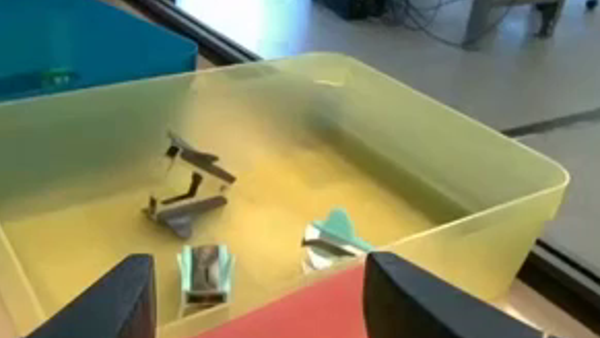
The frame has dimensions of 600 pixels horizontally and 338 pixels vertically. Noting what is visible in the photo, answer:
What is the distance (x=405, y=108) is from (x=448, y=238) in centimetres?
14.9

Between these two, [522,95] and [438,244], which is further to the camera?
[522,95]

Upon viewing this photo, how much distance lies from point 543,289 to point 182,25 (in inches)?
16.59

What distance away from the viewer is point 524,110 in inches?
113.77

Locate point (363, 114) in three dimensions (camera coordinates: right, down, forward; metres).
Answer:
(0.039, -0.035, 0.440)

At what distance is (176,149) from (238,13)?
3328 mm

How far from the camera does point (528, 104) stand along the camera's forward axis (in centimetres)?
294.0

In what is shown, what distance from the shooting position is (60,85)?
19.76 inches

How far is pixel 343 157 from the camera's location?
45.2cm

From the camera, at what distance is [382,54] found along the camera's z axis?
129.32 inches

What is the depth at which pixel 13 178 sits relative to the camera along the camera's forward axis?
0.342 meters

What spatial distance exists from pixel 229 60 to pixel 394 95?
0.674 feet

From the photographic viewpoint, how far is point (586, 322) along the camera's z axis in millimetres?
342

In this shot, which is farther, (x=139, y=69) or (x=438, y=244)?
(x=139, y=69)

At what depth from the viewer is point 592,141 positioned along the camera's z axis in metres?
2.781

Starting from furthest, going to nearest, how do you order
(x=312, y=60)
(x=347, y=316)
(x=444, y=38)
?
(x=444, y=38), (x=312, y=60), (x=347, y=316)

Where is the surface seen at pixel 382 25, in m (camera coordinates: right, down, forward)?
(0.424, -0.762, 3.678)

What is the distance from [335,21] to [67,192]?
3404mm

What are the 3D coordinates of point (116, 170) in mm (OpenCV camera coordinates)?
(-106, 1, 378)

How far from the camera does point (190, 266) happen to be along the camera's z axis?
312 mm

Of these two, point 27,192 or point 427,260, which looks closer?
point 427,260

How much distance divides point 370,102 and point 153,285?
0.346 metres

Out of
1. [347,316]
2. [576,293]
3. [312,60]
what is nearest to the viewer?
[347,316]
